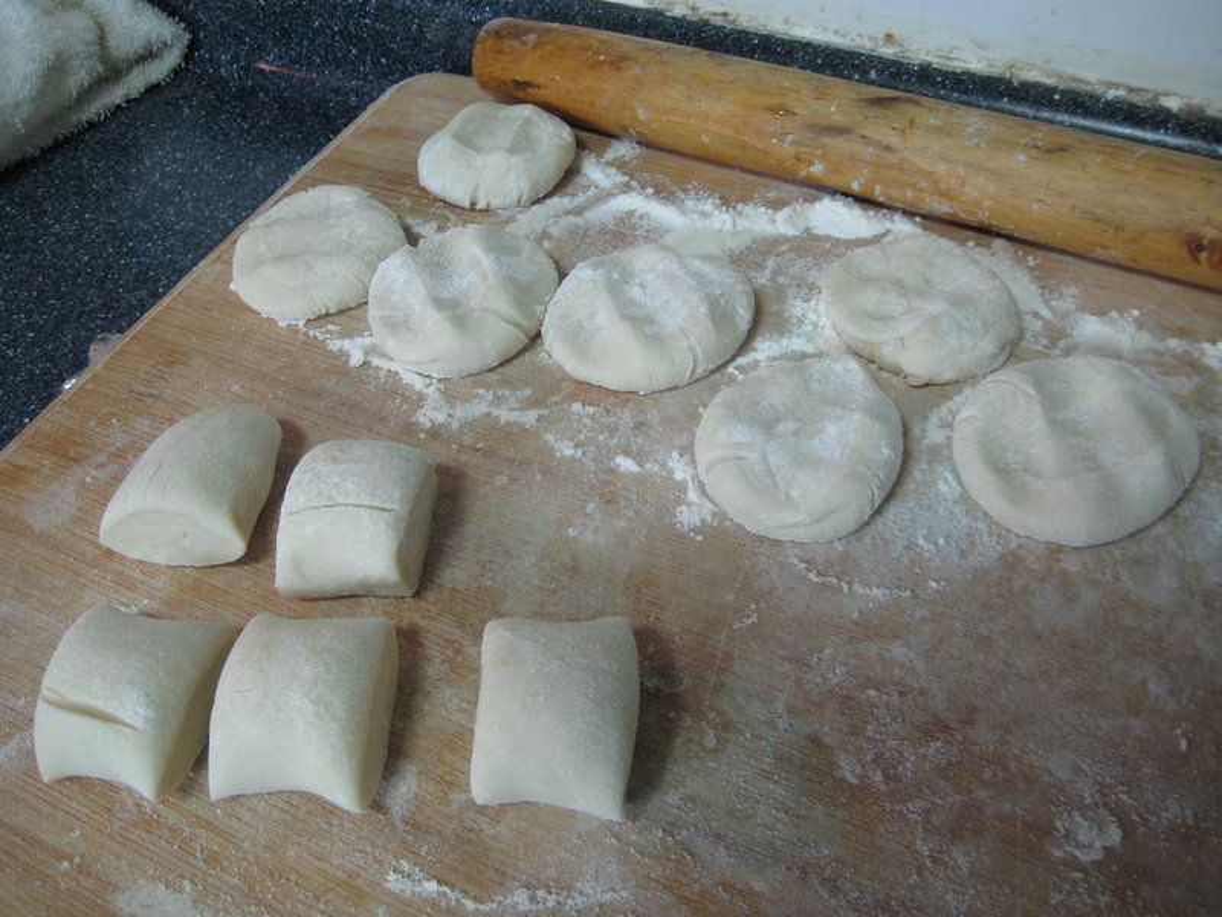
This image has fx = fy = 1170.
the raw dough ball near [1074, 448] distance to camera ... 29.1 centimeters
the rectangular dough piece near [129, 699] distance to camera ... 26.7 centimeters
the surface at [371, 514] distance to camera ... 28.5 centimeters
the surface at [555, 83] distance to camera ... 37.4 centimeters
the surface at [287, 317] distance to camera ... 34.7 centimeters
